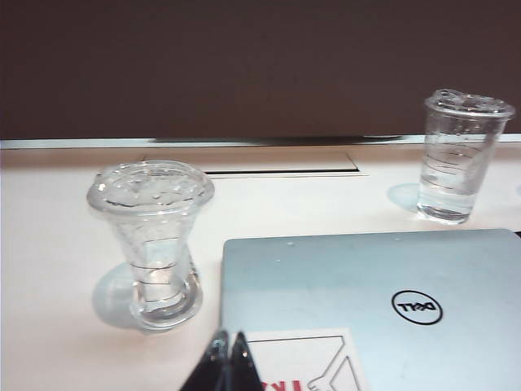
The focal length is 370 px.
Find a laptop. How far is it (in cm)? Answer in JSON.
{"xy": [427, 301], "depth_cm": 32.9}
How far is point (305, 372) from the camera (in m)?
0.264
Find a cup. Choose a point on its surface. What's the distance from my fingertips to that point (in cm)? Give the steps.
Where the fingertips would meet: pixel (231, 344), depth ≈ 9.5 cm
Cup: pixel (466, 122), depth ≈ 42.0 cm
Forward = object depth - fingertip depth = 42.0 - 9.5 = 32.5 cm
Right of the fingertips ≈ 23.4 cm
Down from the fingertips ≈ -12.2 cm
Distance = √(forward² + right² + down²) = √(32.5² + 23.4² + (-12.2)²) = 41.9 cm
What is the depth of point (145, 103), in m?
0.696
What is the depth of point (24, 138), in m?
0.716
